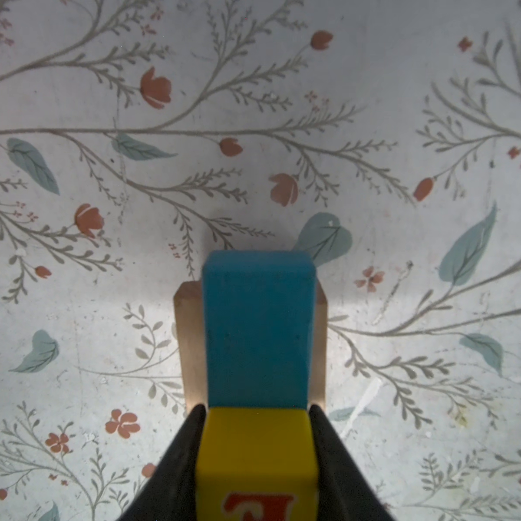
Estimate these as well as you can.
My camera shows the blue plank located at (257, 329); should I move up or down in this frame to point straight at it?
Options: down | up
Answer: up
What is the fingertip distance to the yellow red-lettered cube located at (255, 446)? A rough figure will do.
Answer: 1 in
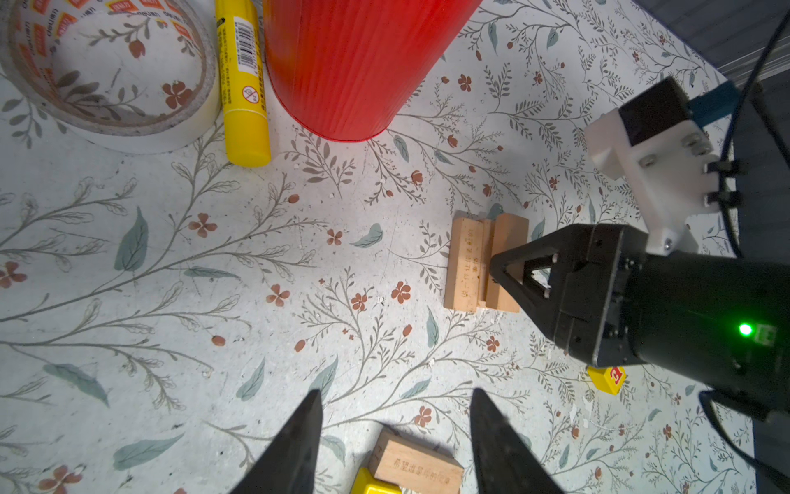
My camera shows the loose tan plank located at (417, 468); should I move up or down in this frame to point straight at it?
Options: up | down
Answer: down
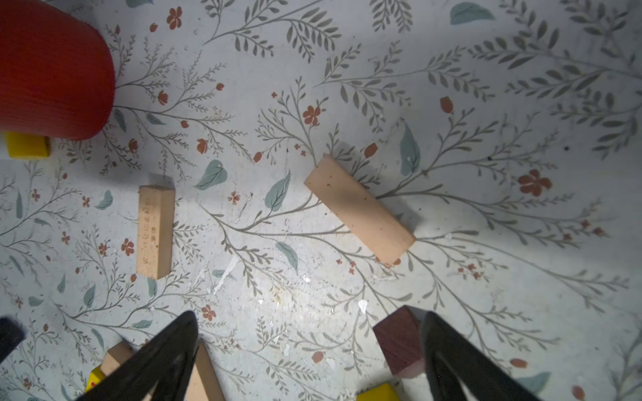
My camera shows the plain tan plank; should I move up or down in this frame to point straight at it?
Options: up | down
Answer: up
